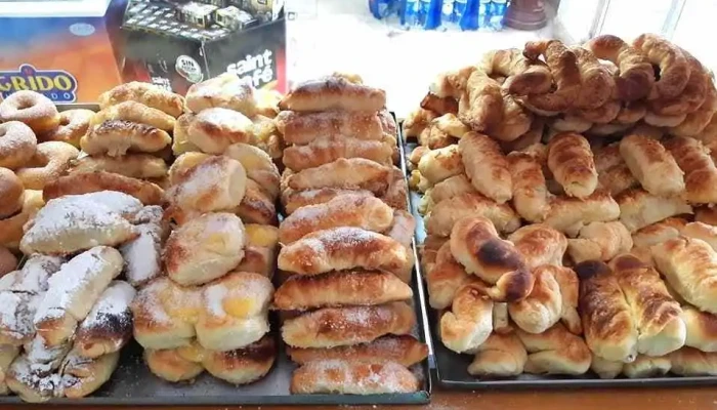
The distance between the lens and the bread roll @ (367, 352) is 88 cm.
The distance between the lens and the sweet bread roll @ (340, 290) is 87 cm.
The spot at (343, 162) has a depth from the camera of 98 cm.
